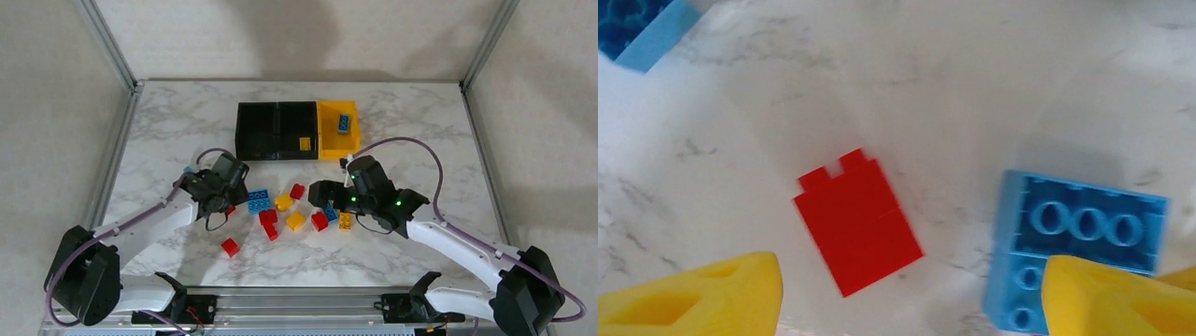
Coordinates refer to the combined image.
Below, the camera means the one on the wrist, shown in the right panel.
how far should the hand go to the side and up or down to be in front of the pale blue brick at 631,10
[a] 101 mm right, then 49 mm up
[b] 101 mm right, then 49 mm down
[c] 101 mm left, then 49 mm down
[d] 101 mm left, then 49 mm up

[d] 101 mm left, then 49 mm up

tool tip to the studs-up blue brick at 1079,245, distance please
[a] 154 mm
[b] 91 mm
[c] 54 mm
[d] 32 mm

[b] 91 mm

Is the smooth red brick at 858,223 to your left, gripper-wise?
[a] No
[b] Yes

[b] Yes

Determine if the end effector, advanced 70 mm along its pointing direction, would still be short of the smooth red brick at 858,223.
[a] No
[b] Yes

[a] No

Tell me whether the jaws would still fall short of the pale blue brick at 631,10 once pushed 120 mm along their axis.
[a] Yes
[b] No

[b] No

